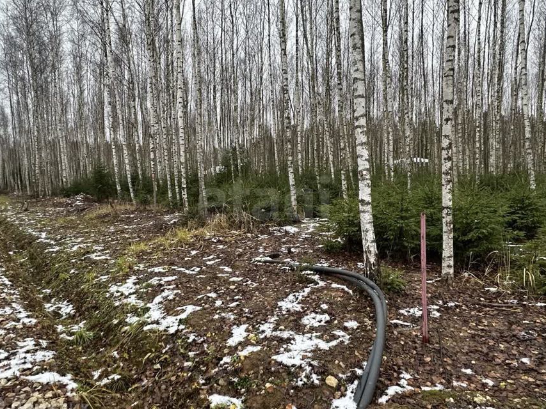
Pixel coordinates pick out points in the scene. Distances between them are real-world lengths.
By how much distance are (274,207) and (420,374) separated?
5.71 m

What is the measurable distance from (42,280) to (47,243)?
7.01 feet

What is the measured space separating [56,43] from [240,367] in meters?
19.1

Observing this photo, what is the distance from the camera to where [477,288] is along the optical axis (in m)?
3.93

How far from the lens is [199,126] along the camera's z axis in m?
9.99

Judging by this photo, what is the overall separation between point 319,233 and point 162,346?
4152 mm

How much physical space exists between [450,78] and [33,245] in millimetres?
8806

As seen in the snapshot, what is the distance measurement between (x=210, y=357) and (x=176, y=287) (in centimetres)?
166

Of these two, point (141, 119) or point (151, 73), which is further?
point (141, 119)

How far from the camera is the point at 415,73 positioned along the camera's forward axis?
19.0 meters

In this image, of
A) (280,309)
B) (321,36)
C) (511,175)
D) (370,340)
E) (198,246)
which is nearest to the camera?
(370,340)

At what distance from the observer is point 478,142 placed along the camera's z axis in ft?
34.5

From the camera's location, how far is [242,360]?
2685 mm

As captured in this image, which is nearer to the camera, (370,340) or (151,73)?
(370,340)

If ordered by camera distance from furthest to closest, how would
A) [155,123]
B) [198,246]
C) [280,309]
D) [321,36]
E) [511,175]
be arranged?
[321,36] → [155,123] → [511,175] → [198,246] → [280,309]

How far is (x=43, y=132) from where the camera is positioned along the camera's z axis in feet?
68.6

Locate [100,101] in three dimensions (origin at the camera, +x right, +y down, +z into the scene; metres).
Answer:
(-11.68, -6.93, 20.30)

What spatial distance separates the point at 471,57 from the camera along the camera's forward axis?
61.1ft

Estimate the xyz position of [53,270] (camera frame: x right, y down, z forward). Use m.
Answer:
(-4.02, 1.21, 5.47)

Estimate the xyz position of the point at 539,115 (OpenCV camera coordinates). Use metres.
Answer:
(11.57, -3.88, 13.60)

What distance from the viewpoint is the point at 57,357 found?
3093 mm

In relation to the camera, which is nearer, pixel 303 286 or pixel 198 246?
pixel 303 286

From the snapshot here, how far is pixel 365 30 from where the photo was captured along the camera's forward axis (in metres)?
14.8
